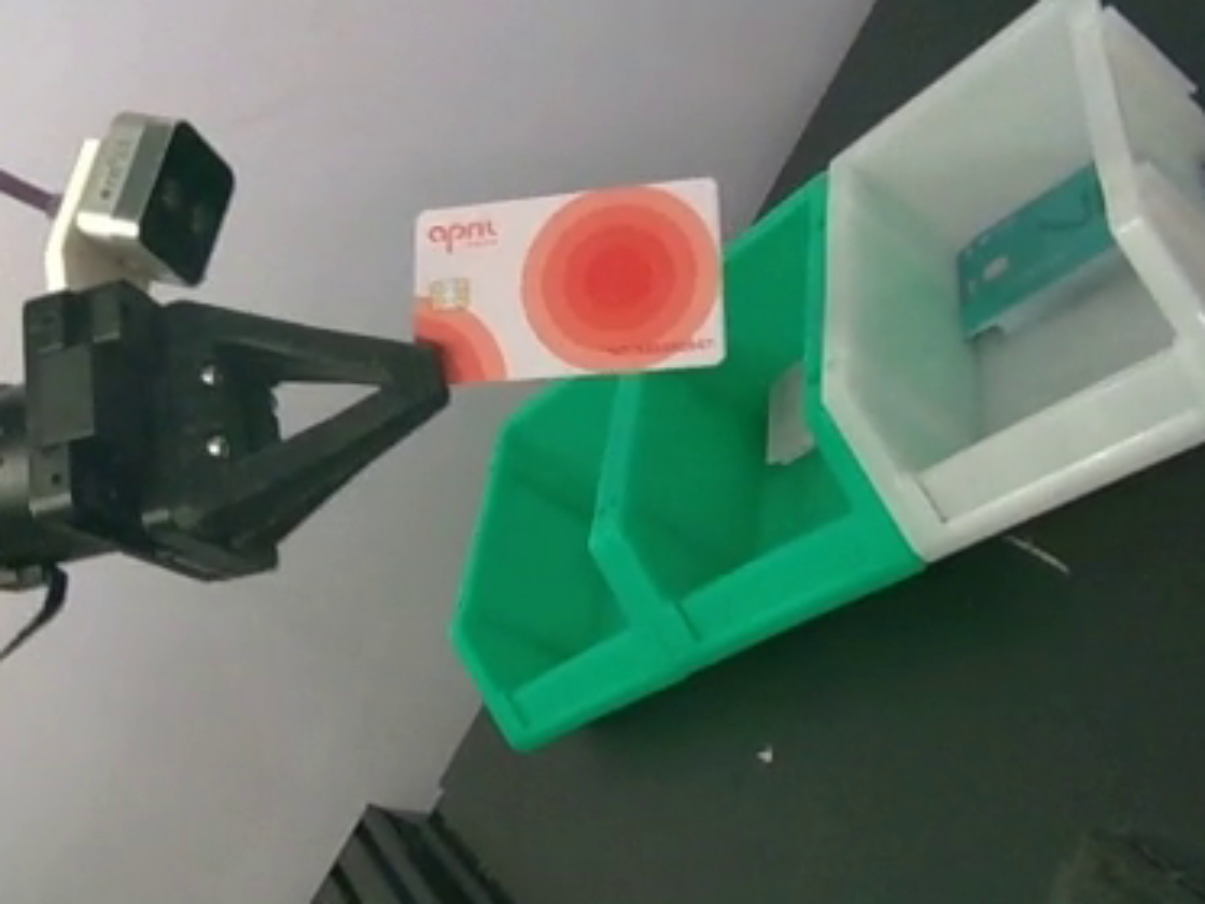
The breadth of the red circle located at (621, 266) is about 50 millimeters.
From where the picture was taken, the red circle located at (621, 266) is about 335 millimeters away.
